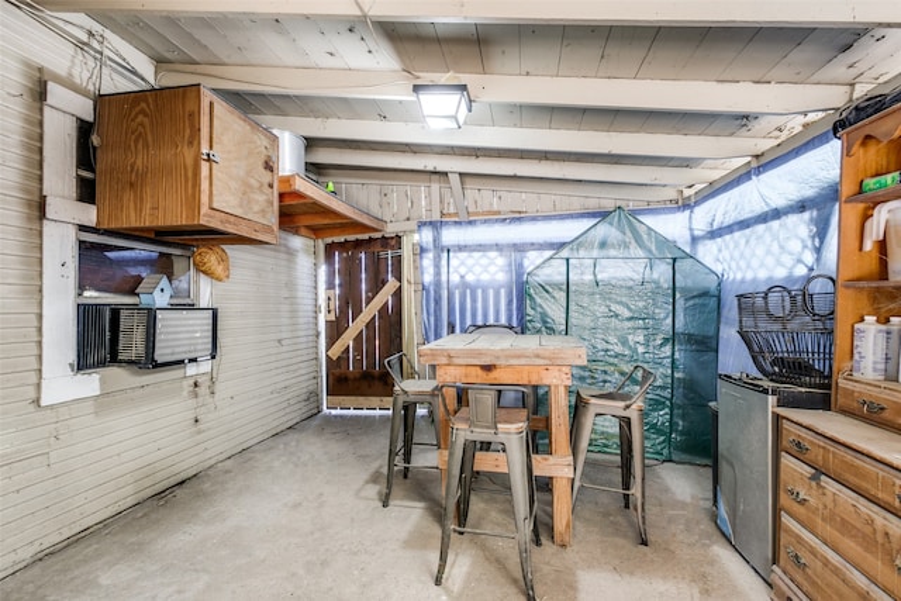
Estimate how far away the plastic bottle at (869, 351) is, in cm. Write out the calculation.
Opposite edges: (870, 315), (868, 379)
Real span ≈ 25.0 cm
Span in pixels = √((870 - 868)² + (379 - 315)²) = 64 px
Focal length ≈ 430 px
Distance = focal length × real span / span in pixels = 430 × 25.0 / 64 = 168.0 cm
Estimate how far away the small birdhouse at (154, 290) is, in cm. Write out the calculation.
Opposite edges: (135, 292), (172, 292)
Real span ≈ 23.3 cm
Span in pixels = 172 - 135 = 37 px
Distance = focal length × real span / span in pixels = 430 × 23.3 / 37 = 270.8 cm
